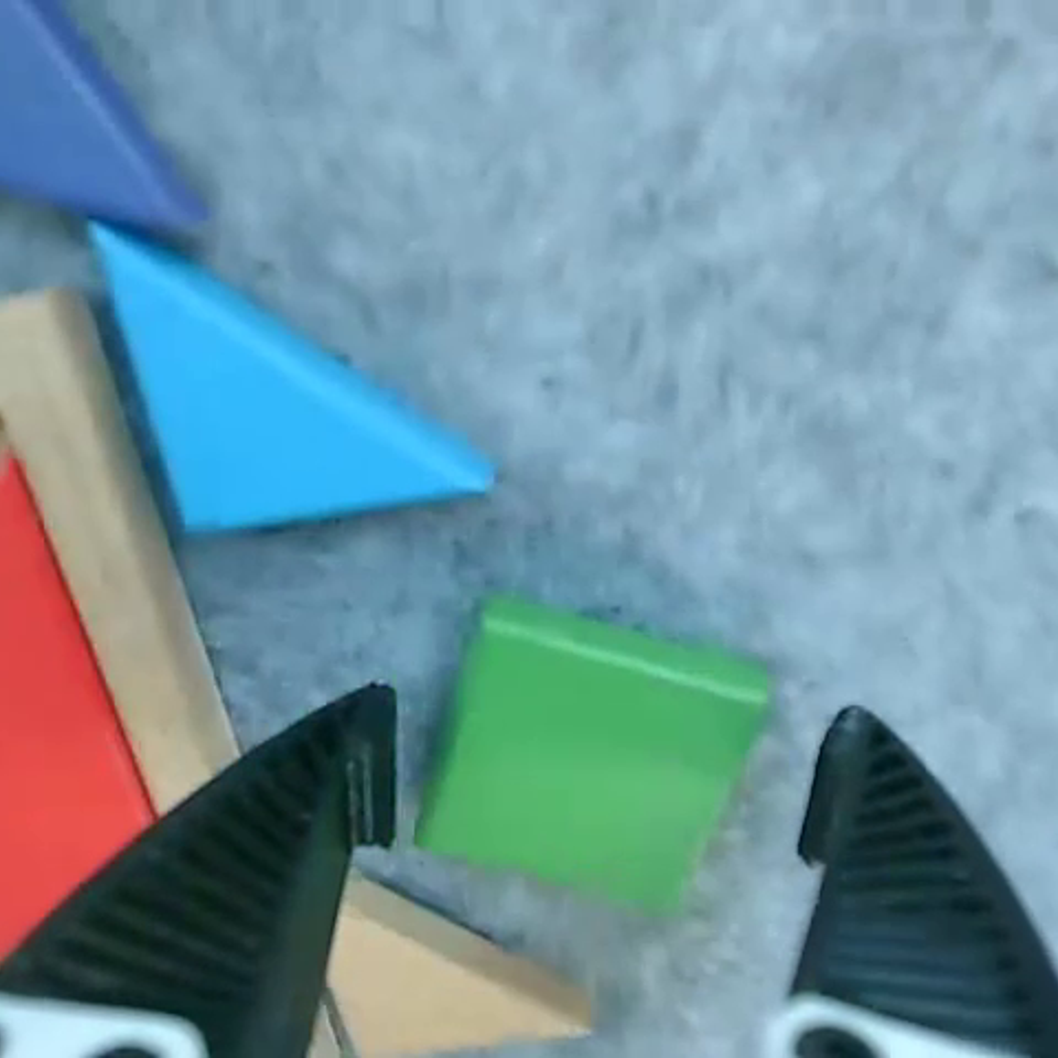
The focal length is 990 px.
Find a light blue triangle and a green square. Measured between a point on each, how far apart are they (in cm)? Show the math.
Light blue triangle: at (267, 417), depth: about 10.3 cm
Green square: at (596, 748), depth: about 11.5 cm
Gap across the image: about 5.1 cm
Depth gap = 11.5 - 10.3 = 1.2 cm
Total distance = sqrt(gap across the image^2 + depth gap^2) = sqrt(5.1^2 + 1.2^2) = 5.2 cm
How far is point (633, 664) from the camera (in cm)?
11.1
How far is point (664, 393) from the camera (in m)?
0.110
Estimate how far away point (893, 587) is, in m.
0.119
